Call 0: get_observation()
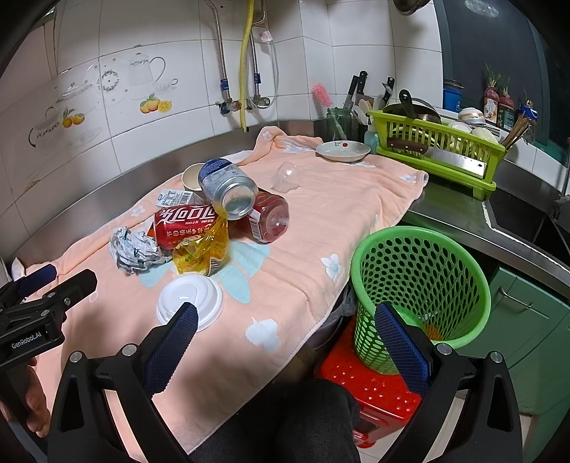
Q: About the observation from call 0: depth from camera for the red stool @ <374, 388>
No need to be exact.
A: 379 millimeters.
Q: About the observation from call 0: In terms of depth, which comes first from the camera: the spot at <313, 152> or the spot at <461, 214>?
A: The spot at <461, 214>.
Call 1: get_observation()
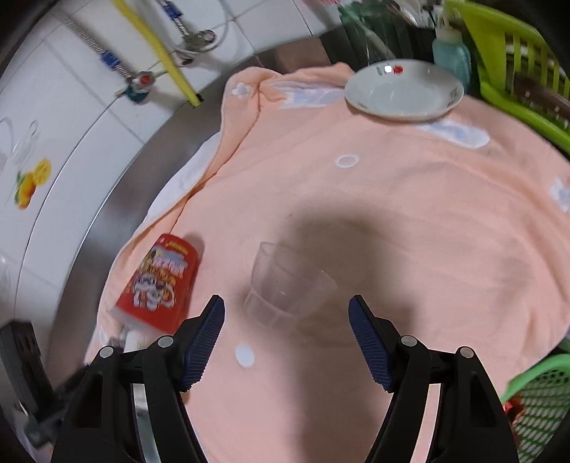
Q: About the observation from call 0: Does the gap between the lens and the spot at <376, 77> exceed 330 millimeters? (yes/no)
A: Yes.
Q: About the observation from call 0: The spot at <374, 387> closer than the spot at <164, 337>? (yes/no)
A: No.
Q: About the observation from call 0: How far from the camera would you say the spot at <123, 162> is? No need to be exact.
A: 445 millimeters.
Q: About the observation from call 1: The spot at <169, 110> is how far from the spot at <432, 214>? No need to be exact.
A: 433 millimeters.
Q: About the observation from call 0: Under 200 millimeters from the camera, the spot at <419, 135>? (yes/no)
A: No.
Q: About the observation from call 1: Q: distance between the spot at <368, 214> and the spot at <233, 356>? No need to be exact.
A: 182 millimeters.
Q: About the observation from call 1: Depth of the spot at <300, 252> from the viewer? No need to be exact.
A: 203 millimeters.
